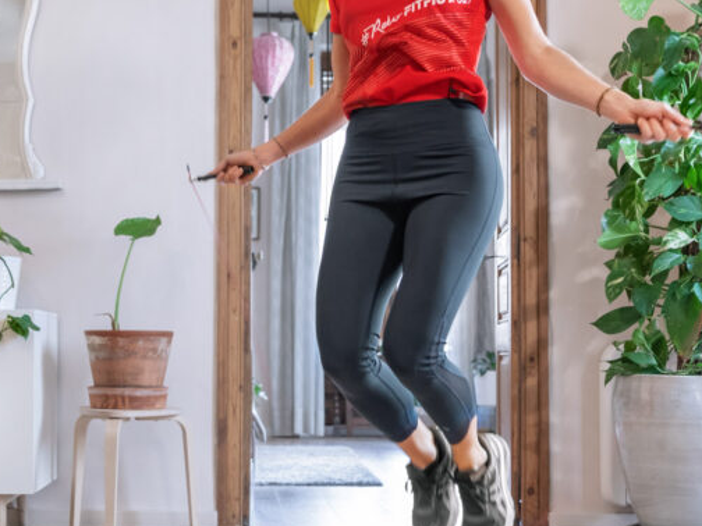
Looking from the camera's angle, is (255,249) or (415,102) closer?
(415,102)

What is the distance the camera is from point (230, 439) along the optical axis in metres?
4.02

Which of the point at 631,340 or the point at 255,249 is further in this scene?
the point at 255,249

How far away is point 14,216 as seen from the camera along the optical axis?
4.00 meters

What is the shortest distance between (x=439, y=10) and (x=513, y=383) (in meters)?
2.17

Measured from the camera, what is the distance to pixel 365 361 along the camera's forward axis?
2.10 metres

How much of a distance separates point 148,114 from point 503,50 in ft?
4.03

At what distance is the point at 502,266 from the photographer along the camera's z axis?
180 inches

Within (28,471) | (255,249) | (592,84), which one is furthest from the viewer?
(255,249)

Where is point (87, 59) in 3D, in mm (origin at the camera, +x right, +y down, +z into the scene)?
(-834, -646, 4039)

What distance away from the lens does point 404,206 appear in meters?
2.12

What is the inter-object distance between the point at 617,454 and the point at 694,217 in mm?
886

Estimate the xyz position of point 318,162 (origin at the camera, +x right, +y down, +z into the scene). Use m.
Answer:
(-0.20, -0.63, 8.11)

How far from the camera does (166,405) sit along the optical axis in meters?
3.88

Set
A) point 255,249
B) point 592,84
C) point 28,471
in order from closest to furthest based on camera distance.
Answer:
1. point 592,84
2. point 28,471
3. point 255,249

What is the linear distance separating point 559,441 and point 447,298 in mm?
2168

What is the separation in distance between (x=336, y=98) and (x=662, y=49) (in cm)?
157

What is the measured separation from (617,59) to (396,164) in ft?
6.14

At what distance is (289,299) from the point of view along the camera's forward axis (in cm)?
802

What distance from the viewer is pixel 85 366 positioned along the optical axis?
13.1 ft

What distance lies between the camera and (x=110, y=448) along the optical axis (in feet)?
11.5

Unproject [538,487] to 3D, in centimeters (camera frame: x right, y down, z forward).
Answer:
(56, 68, 407)

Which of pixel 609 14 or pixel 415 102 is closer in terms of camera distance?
pixel 415 102
